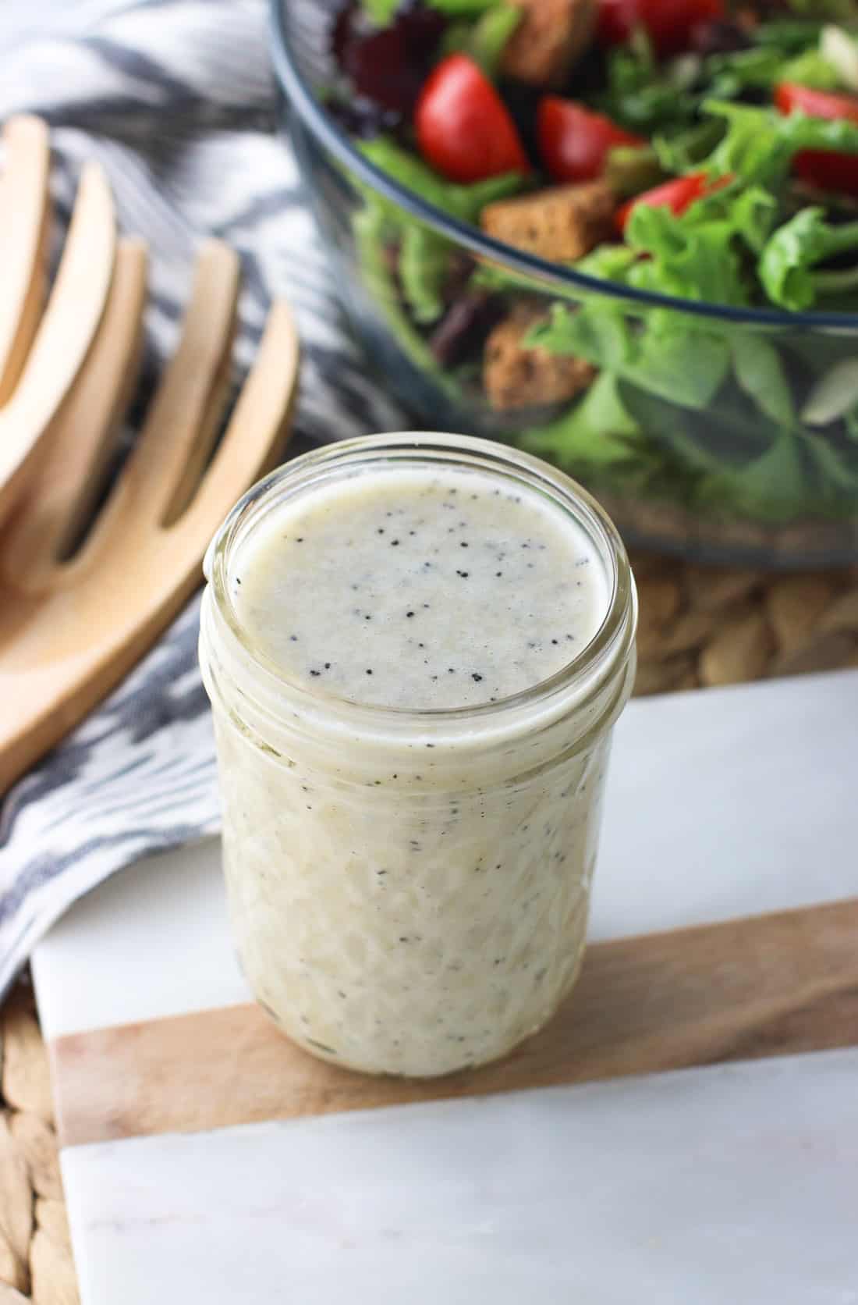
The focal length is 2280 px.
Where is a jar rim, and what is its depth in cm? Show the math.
Position in the image: (423, 454)
Edges: (207, 552), (634, 599)
Apparent size = √((634 − 207)² + (599 − 552)²) = 430 px
True size ≈ 7.2 cm
Distance from the camera = focal length × true size ÷ apparent size = 2280 × 7.2 ÷ 430 = 38.2 cm
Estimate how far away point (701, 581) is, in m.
0.524
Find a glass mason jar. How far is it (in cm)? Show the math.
Position in the image: (413, 811)
Edges: (403, 1072), (419, 435)
Apparent size = √((419 − 403)² + (1072 − 435)²) = 637 px
True size ≈ 10.8 cm
Distance from the camera = focal length × true size ÷ apparent size = 2280 × 10.8 ÷ 637 = 38.7 cm
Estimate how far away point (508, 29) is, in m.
0.570
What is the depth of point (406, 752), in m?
0.359
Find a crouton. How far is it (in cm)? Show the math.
Position in the image: (554, 221)
Edges: (483, 227), (613, 215)
Apparent size = √((613 − 483)² + (227 − 215)²) = 131 px
True size ≈ 3.0 cm
Distance from the camera = focal length × true size ÷ apparent size = 2280 × 3.0 ÷ 131 = 52.2 cm
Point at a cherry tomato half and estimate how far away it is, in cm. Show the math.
Position in the image: (466, 124)
Edges: (436, 68), (493, 175)
Apparent size = √((493 − 436)² + (175 − 68)²) = 121 px
True size ≈ 2.9 cm
Distance from the camera = focal length × true size ÷ apparent size = 2280 × 2.9 ÷ 121 = 54.6 cm
